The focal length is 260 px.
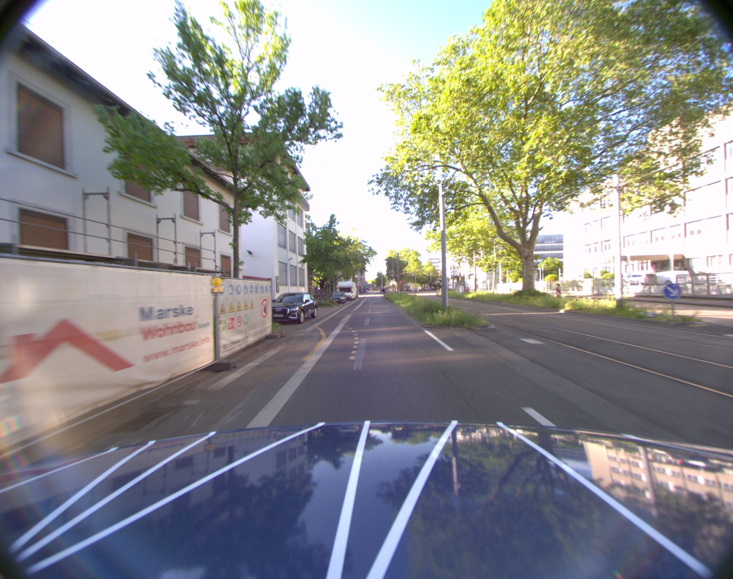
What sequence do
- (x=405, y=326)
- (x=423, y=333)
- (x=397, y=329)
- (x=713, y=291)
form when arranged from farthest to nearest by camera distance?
(x=713, y=291) > (x=405, y=326) > (x=397, y=329) > (x=423, y=333)

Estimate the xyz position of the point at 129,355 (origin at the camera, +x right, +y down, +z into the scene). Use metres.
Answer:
(-3.20, 0.84, 3.45)

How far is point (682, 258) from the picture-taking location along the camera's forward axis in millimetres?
38725

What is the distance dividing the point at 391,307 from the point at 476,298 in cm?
1069

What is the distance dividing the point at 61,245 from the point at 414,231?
20411mm

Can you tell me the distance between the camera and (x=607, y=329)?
30.1 feet

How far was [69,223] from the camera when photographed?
7.62 m

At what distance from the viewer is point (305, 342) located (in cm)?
854

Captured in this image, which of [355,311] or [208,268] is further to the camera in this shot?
[355,311]

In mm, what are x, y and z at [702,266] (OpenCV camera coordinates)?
(47231, -3712, 36332)

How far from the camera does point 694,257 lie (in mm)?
37536

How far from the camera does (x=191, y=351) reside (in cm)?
461

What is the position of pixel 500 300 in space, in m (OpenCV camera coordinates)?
(11.58, 0.72, 22.41)

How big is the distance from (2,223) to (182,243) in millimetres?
5837

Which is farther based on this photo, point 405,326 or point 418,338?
point 405,326

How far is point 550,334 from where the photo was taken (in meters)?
8.53

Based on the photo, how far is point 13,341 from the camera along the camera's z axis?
7.84 ft

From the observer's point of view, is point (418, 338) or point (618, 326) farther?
point (618, 326)

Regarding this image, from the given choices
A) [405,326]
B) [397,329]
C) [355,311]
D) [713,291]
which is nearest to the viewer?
[397,329]

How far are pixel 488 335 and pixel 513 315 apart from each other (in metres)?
6.57

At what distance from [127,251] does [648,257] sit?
59.2 m

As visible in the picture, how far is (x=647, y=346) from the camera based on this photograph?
21.7 feet

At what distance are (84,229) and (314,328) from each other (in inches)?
321
